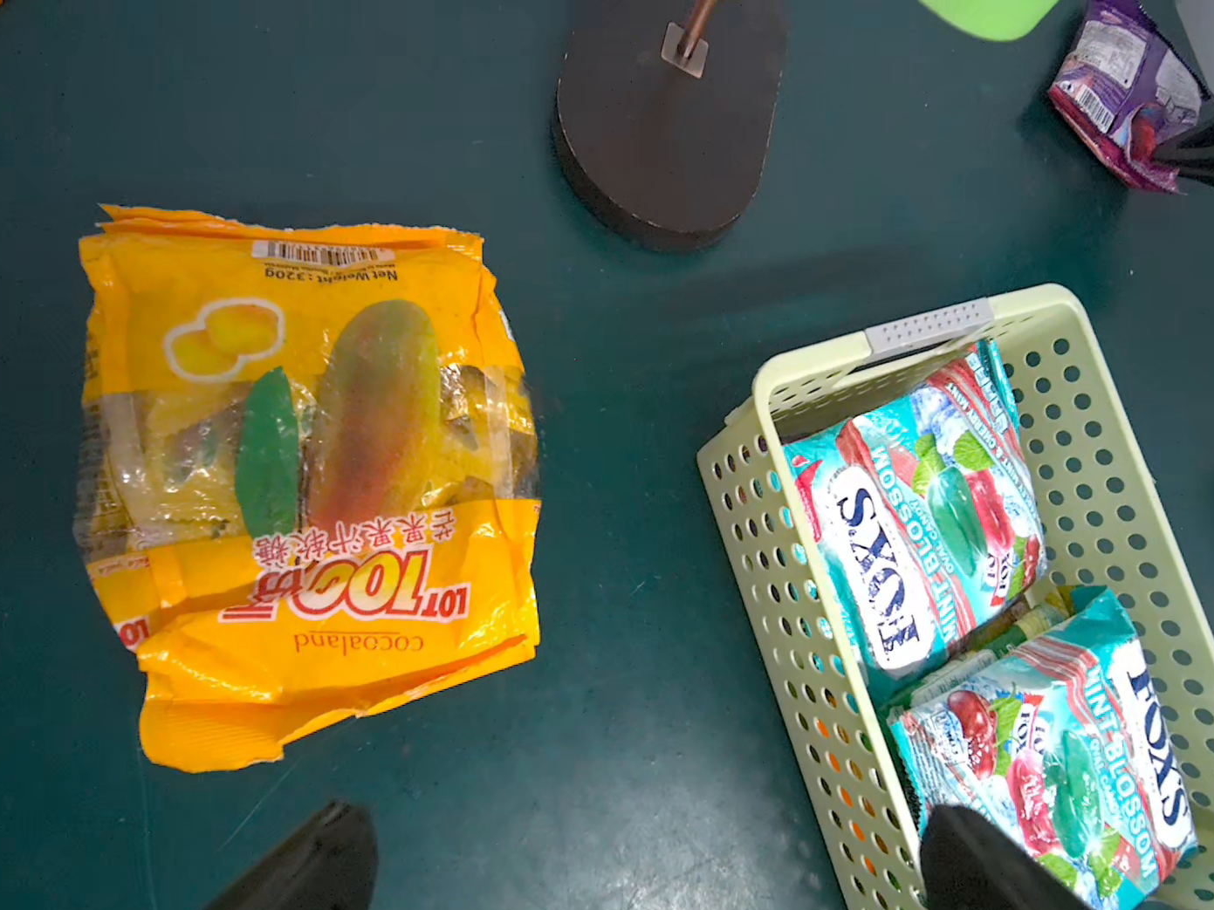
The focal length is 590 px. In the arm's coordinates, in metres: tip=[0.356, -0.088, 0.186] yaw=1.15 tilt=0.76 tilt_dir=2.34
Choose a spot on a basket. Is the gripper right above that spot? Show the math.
Basket: pixel (824, 710)
Where the gripper would land: (516, 719)
Offset right in the image ≈ 0.125 m
Offset up in the image ≈ 0.002 m
Image right, in the arm's axes = (cos(yaw), sin(yaw)) = (cos(1.15), sin(1.15)) = (0.408, 0.913)
Image up, in the arm's axes = (-sin(yaw), cos(yaw)) = (-0.913, 0.408)
Move = offset right × image right + offset up × image up = 0.125 × (0.408, 0.913) + 0.002 × (-0.913, 0.408) = (0.049, 0.115) m
Target = tip + move = (0.356, -0.088) + (0.049, 0.115) = (0.405, 0.027) m
Length of the move = √(0.049² + 0.115²) = 0.125 m
Lined up (within 0.02 m)? 0.125 ≥ 0.02, so no
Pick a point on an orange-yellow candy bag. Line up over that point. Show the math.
Orange-yellow candy bag: pixel (305, 489)
Where the gripper would land: (516, 719)
Offset right in the image ≈ -0.081 m
Offset up in the image ≈ 0.079 m
Image right, in the arm's axes = (cos(yaw), sin(yaw)) = (cos(1.15), sin(1.15)) = (0.408, 0.913)
Image up, in the arm's axes = (-sin(yaw), cos(yaw)) = (-0.913, 0.408)
Move = offset right × image right + offset up × image up = -0.081 × (0.408, 0.913) + 0.079 × (-0.913, 0.408) = (-0.105, -0.042) m
Target = tip + move = (0.356, -0.088) + (-0.105, -0.042) = (0.251, -0.130) m
Length of the move = √((-0.105)² + (-0.042)²) = 0.113 m
Lined up before moving (within 0.02 m)? 0.113 ≥ 0.02, so no
